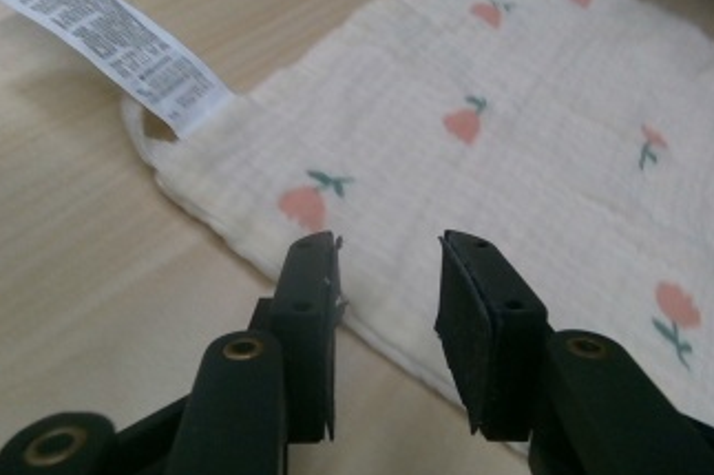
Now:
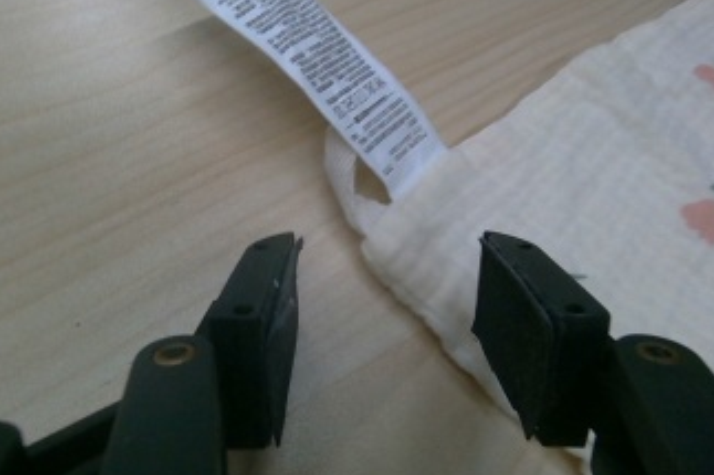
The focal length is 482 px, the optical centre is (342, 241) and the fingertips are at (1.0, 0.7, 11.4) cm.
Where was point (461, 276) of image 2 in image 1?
[239, 187]
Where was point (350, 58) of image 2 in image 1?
[133, 28]
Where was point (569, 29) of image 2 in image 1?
out of view
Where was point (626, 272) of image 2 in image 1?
[393, 172]
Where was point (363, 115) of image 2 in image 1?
[148, 74]
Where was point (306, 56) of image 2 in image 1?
[88, 29]
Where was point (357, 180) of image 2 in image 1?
[146, 126]
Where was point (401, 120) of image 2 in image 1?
[186, 75]
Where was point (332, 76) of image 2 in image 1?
[115, 44]
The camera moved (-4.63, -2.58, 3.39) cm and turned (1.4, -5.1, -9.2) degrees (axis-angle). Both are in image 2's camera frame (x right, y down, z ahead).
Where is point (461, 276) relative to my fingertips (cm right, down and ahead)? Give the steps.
Same point in image 1: (239, 187)
Lens distortion: small
With the camera's turn undone = (239, 187) rotated by (-1.4, 5.1, 9.2) degrees = (292, 187)
Shift in x = 292 - 461 = -169 px
Pixels from centre = 292 - 342 = -50 px
Depth = (focal length · move right - pixels from centre · move ahead) / shift = (482 · (-4.63) - (-50) · 3.39) / (-169) = (-2231.66 - (-169.5)) / (-169) = -2062.16 / (-169) = 12.2 cm
Right of the camera = (x - centre x) · depth / focal length = (461 - 342) · 12.2 / 482 = 3.0 cm
Down from the camera = (y - centre y) · depth / focal length = (276 - 241) · 12.2 / 482 = 0.9 cm
From the fingertips = (right, down, depth) - fingertips = (3.0, 0.9, 12.2) - (1.0, 0.7, 11.4) = (2.0, 0.2, 0.8) cm
Between the fingers? maybe
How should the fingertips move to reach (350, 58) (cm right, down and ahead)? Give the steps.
Same point in image 1: (133, 28)
Lens distortion: small
With the camera's turn undone = (133, 28) rotated by (-1.4, 5.1, 9.2) degrees = (218, 22)
Shift in x = 218 - 350 = -132 px
Pixels from centre = 218 - 342 = -124 px
Depth = (focal length · move right - pixels from centre · move ahead) / shift = (482 · (-4.63) - (-124) · 3.39) / (-132) = (-2231.66 - (-420.36)) / (-132) = -1811.3 / (-132) = 13.7 cm
Right of the camera = (x - centre x) · depth / focal length = (350 - 342) · 13.7 / 482 = 0.2 cm
Down from the camera = (y - centre y) · depth / focal length = (58 - 241) · 13.7 / 482 = -5.2 cm
From the fingertips = (right, down, depth) - fingertips = (0.2, -5.2, 13.7) - (1.0, 0.7, 11.4) = (-0.8, -5.9, 2.3) cm
Between the fingers? no
